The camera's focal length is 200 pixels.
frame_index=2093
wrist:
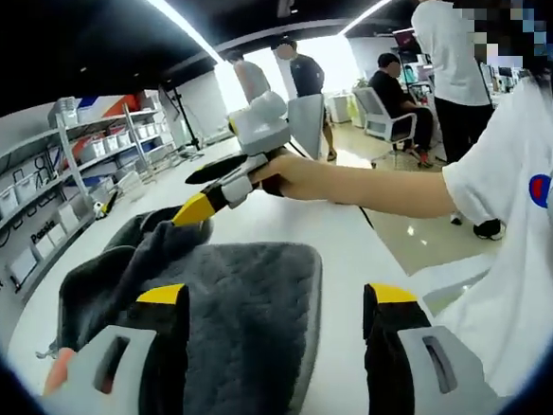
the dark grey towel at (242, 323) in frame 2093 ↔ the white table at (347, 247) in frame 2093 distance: 0.135m.
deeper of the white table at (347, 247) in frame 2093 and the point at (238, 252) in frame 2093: The point at (238, 252) in frame 2093.
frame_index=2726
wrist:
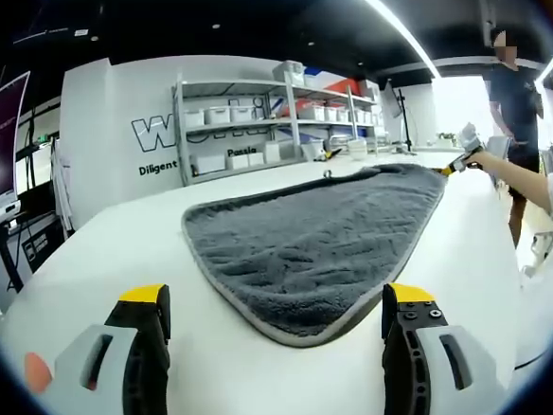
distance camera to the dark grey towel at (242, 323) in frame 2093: 0.152m.
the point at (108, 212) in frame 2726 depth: 0.630m.
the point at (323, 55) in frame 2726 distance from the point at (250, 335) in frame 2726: 4.446m.
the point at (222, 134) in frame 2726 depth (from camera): 2.706m.
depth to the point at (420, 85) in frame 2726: 4.056m.
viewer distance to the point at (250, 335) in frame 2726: 0.112m.
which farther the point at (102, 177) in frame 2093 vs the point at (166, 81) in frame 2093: The point at (166, 81) in frame 2093.
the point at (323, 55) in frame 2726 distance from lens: 3.108m.
